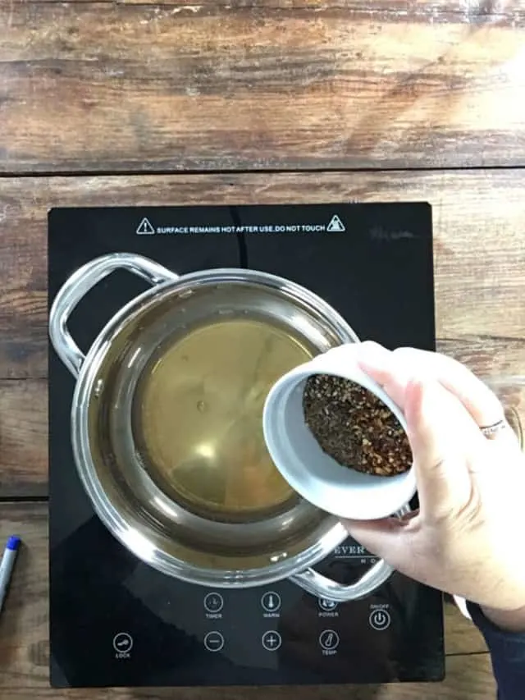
The vector from the stainless steel saucepan near 165,435 to the cooktop glass surface near 258,619 has a length of 13.9cm.
The width of the stainless steel saucepan near 165,435 is 20.9cm.
The width across the cooktop glass surface near 258,619 works out to 27.5cm.
